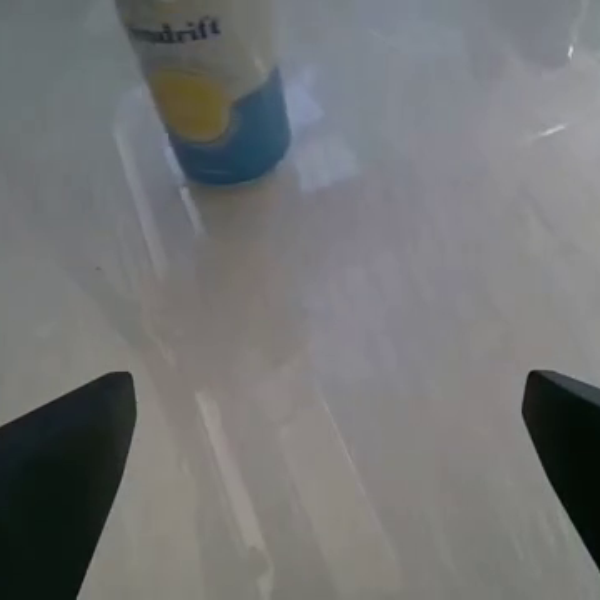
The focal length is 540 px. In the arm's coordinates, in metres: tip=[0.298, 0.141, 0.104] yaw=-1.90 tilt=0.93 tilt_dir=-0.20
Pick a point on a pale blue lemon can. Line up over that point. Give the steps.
Pale blue lemon can: at (202, 42)
Where the gripper would land: (364, 509)
Error right in the picture ≈ -0.050 m
Error up in the picture ≈ 0.171 m
Picture right, in the arm's axes = (cos(yaw), sin(yaw)) = (cos(-1.90), sin(-1.90)) = (-0.323, -0.946)
Picture up, in the arm's axes = (-sin(yaw), cos(yaw)) = (0.946, -0.323)
Move = error right × picture right + error up × picture up = -0.050 × (-0.323, -0.946) + 0.171 × (0.946, -0.323) = (0.178, -0.008) m
New position = tip + move = (0.298, 0.141) + (0.178, -0.008) = (0.476, 0.133) m
Distance to move = √(0.178² + (-0.008)²) = 0.178 m
Lined up to begin with (within 0.02 m)? 0.178 ≥ 0.02, so no
